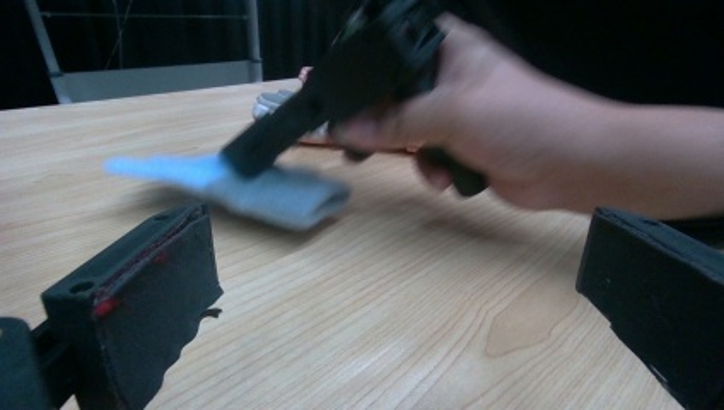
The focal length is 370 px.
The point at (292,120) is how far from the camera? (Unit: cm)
About 19.1 centimeters.
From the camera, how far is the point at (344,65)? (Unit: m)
About 0.170 meters.
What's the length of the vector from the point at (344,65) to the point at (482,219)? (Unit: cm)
About 14.1 centimeters.
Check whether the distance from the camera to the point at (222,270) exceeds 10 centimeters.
Yes.
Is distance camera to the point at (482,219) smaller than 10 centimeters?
No.
